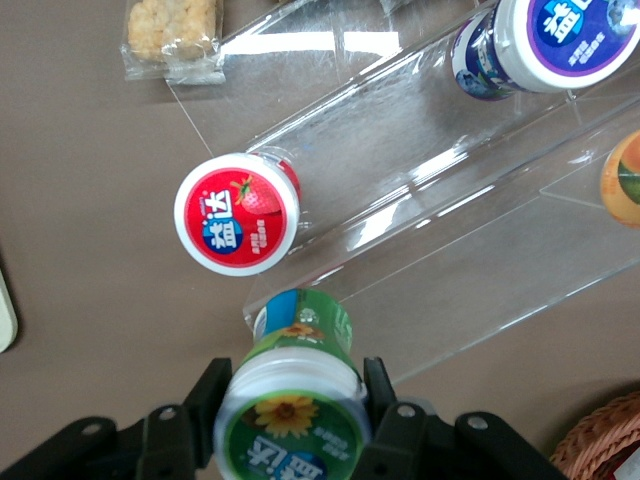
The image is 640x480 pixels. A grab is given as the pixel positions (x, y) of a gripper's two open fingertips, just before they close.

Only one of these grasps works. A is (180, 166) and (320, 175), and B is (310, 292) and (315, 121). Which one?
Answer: A

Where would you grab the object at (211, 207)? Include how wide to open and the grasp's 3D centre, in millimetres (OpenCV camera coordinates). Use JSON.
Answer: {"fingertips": [[201, 145], [293, 266]], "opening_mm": 77, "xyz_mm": [-39, -17, 199]}

